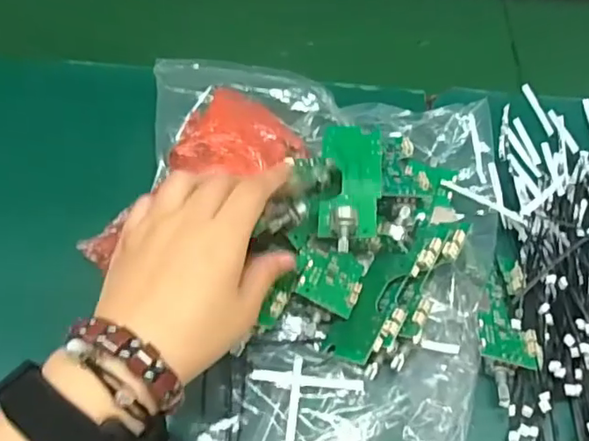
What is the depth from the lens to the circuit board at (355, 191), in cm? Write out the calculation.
Edge pixels: (351, 126), (344, 250)
Real size across the line of sight ≈ 8.0 cm
Apparent size = sqrt((351 - 344)^2 + (250 - 126)^2) = 124 px
Focal length ≈ 570 px
Depth = focal length * real size / apparent size = 570 * 8.0 / 124 = 36.8 cm
